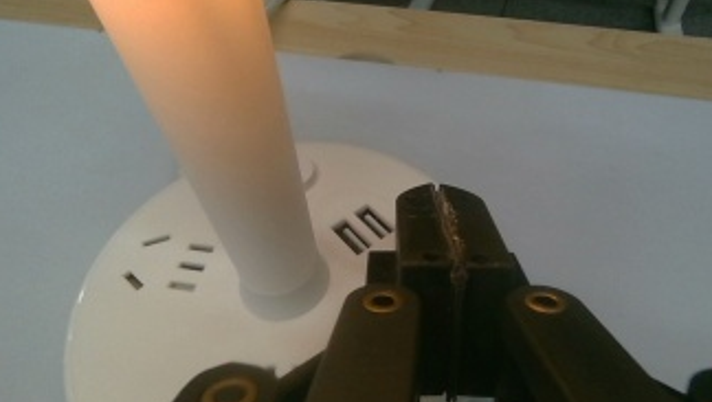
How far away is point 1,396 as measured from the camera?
0.149 meters

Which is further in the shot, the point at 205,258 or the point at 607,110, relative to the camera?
the point at 607,110

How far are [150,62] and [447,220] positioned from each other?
0.186 feet

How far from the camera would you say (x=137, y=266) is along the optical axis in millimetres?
140

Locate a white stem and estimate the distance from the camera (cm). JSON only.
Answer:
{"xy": [212, 113], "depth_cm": 7.7}

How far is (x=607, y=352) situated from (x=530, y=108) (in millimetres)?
186

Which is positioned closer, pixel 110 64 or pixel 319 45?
pixel 110 64

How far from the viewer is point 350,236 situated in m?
0.142

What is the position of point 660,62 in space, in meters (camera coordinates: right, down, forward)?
(0.190, -0.086, 0.284)

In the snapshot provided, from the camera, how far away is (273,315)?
4.90 inches

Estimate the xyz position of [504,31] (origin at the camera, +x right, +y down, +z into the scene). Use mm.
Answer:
(100, -113, 313)

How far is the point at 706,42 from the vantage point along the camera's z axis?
29.5 cm

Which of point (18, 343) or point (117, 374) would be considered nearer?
point (117, 374)

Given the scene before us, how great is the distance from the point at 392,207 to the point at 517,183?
0.239 feet

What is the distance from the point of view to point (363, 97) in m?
0.237

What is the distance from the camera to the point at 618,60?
0.941 ft

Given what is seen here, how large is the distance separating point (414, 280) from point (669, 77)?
0.279 meters

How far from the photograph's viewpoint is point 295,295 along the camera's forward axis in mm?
122
